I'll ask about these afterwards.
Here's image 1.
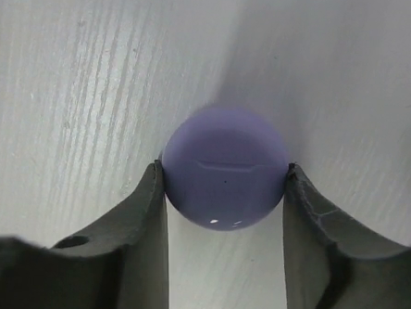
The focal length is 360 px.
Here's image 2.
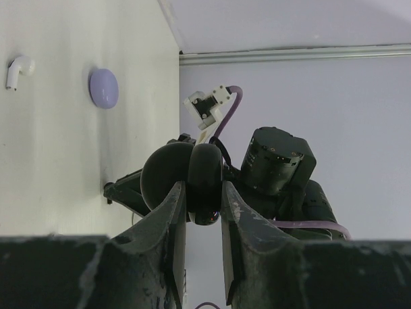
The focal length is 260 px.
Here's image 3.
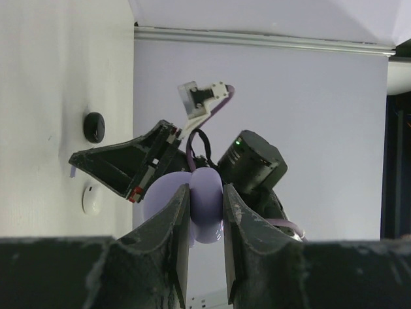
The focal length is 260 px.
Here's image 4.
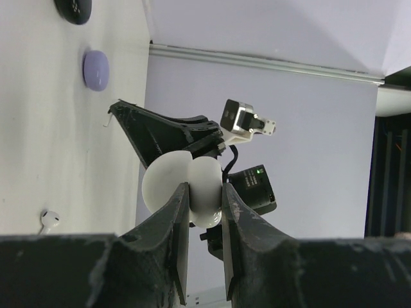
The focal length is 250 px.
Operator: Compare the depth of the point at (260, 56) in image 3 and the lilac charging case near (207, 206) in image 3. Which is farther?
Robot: The point at (260, 56) in image 3.
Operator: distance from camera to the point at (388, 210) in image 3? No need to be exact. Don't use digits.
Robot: Two hundred four centimetres.
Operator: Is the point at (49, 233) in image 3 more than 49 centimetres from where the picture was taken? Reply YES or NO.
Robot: NO.
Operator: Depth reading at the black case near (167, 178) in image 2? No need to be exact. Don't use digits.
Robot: Sixteen centimetres.
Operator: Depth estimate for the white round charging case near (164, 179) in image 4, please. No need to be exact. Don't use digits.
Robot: Fifteen centimetres.
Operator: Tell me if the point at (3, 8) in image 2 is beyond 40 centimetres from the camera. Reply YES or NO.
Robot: NO.
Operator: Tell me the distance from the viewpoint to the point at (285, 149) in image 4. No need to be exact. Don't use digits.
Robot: Ninety-seven centimetres.
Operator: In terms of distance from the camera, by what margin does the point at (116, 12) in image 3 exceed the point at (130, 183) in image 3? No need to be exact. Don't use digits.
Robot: Twenty-seven centimetres.
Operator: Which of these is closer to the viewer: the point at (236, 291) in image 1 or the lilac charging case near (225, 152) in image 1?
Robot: The lilac charging case near (225, 152) in image 1.
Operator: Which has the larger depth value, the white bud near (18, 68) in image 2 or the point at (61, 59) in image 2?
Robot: The point at (61, 59) in image 2.
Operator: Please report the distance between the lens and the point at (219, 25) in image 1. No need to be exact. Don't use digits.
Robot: Thirteen centimetres.
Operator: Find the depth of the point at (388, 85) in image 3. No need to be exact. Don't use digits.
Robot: One hundred seventy-seven centimetres.
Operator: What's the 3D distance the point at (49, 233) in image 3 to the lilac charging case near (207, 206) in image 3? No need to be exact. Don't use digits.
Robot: Twenty-three centimetres.
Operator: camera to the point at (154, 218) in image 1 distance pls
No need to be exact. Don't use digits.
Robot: Nine centimetres.
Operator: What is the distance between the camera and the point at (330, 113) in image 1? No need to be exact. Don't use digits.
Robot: Fourteen centimetres.
